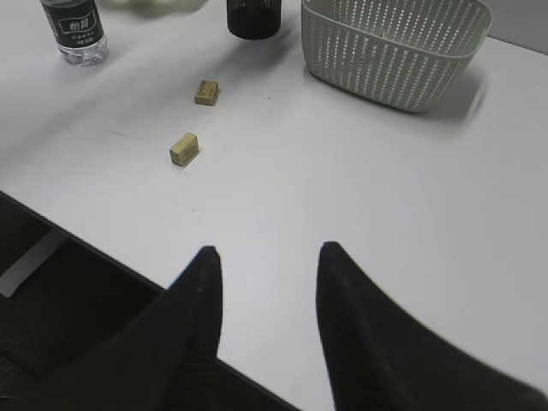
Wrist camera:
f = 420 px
**Question:** How much should the hand move in the plane at right angles to the fingers to point right at the basket seen at (394, 51)?
A: 5 inches to the left; 1 inch down B: 5 inches to the right; 1 inch up C: 5 inches to the left; 1 inch up D: 5 inches to the right; 1 inch down
**Answer:** B

**Question:** Range to the basket seen at (394, 51)?
A: 32 inches B: 57 inches C: 18 inches
**Answer:** C

